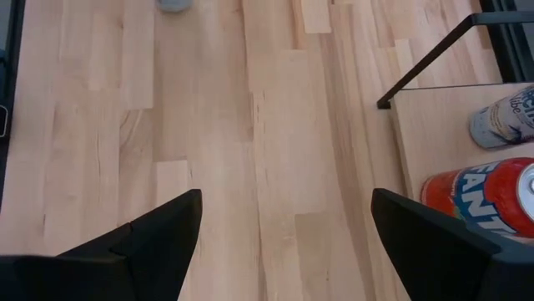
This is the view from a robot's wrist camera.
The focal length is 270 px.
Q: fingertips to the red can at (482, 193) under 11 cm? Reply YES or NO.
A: NO.
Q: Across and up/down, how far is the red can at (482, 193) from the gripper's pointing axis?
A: To center the red can at (482, 193) on the tool axis, the gripper moves 17.4 cm right and 5.7 cm down.
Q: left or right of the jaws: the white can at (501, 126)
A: Right, judging by the image.
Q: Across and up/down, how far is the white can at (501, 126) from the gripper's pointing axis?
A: The gripper should go 25.0 cm right and 2.2 cm down.
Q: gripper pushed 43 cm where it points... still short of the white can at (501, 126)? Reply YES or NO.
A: NO.
